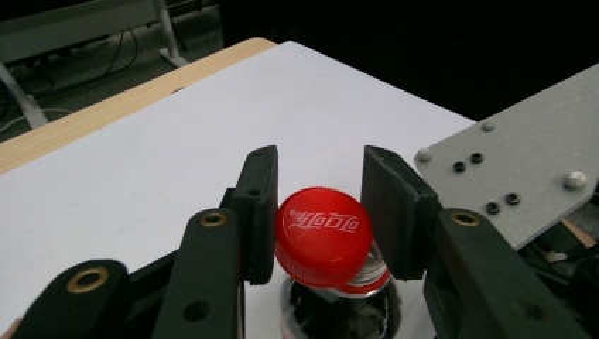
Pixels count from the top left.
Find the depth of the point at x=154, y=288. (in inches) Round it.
3 inches
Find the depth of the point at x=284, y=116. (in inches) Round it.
18 inches
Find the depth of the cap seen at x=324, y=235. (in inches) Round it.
4 inches
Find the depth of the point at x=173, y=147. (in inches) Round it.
16 inches
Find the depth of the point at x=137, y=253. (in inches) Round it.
12 inches
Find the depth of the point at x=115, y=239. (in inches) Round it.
12 inches
